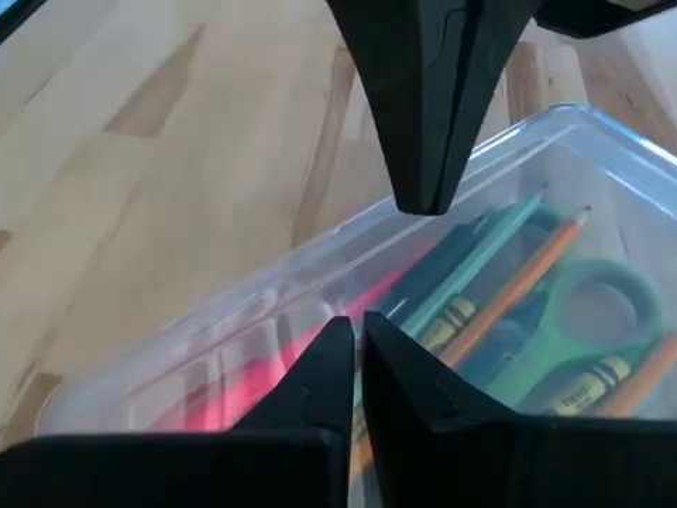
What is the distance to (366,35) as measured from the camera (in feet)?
0.372

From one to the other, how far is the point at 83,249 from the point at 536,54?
10.56 inches

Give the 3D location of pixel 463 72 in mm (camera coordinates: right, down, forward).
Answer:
(29, -43, 109)

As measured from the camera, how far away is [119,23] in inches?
10.98

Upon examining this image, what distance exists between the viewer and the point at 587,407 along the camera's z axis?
14.8 cm

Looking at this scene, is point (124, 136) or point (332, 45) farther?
point (332, 45)

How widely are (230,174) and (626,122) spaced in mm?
205

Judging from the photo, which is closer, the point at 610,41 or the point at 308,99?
the point at 308,99

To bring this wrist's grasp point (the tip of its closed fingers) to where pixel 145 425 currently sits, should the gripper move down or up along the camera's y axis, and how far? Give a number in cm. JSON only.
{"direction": "down", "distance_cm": 3.7}

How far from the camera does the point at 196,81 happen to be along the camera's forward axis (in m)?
0.249

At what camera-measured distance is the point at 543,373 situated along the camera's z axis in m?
0.154

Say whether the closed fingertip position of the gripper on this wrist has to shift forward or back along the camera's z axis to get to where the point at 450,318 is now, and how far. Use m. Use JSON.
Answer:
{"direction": "forward", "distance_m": 0.051}

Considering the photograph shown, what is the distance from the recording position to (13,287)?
0.551 ft

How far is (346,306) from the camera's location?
171 mm

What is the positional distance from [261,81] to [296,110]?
33 millimetres

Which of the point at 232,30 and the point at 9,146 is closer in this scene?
the point at 9,146

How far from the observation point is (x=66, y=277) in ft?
0.566

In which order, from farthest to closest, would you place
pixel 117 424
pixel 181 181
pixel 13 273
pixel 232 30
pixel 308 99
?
1. pixel 232 30
2. pixel 308 99
3. pixel 181 181
4. pixel 13 273
5. pixel 117 424

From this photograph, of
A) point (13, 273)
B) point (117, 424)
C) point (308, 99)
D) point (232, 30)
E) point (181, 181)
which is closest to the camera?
point (117, 424)

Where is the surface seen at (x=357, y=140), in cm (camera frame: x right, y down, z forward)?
(0.9, -5.6, 22.8)

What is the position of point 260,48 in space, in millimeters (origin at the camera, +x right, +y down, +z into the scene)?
(-47, -122, 269)

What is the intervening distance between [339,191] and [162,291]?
0.289 feet

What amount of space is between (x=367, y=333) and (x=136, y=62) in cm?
24.1

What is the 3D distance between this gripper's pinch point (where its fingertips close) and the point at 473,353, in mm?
63

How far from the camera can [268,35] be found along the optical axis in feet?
0.909

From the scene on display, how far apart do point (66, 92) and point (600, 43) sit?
12.33 inches

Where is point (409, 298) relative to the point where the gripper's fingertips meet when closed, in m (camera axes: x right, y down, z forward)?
(0.022, -0.003, 0.057)
